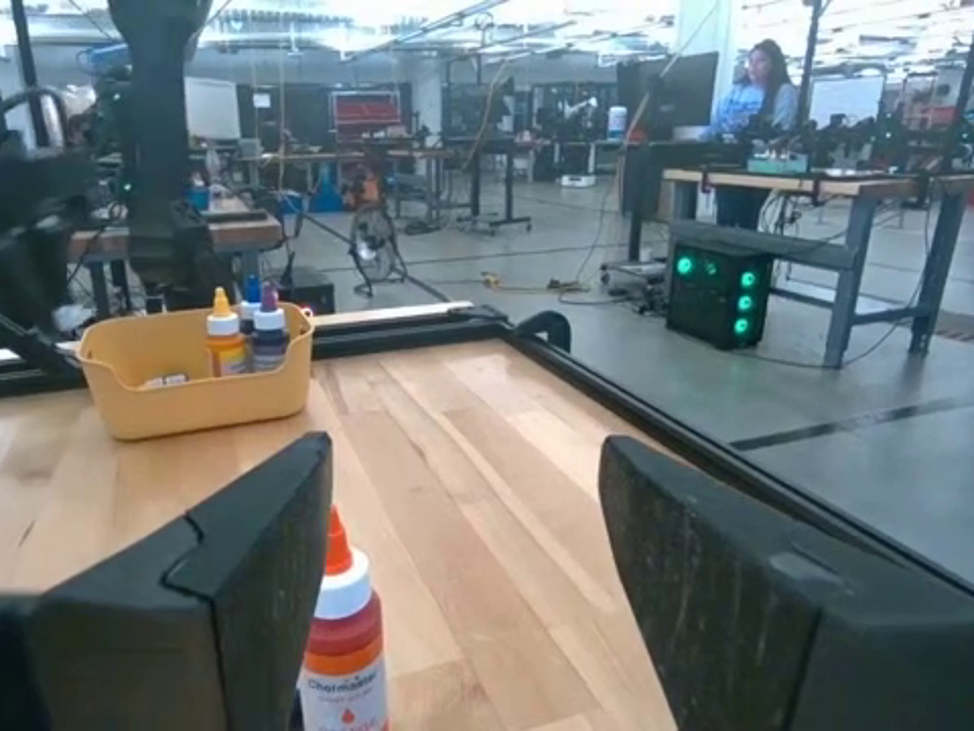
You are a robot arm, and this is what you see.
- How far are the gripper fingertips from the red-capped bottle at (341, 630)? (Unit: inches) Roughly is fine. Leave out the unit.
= 6
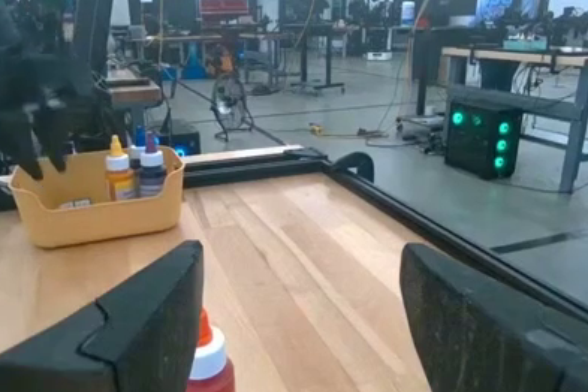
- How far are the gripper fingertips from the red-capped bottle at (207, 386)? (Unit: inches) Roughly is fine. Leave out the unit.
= 6
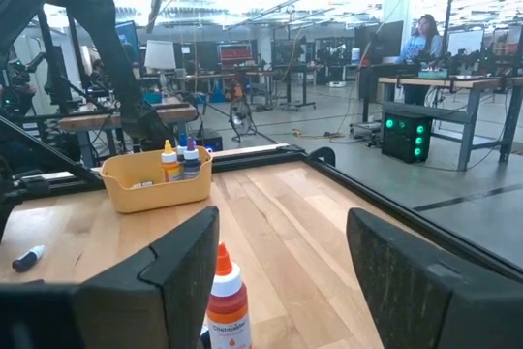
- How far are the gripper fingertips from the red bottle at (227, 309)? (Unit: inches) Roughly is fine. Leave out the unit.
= 6
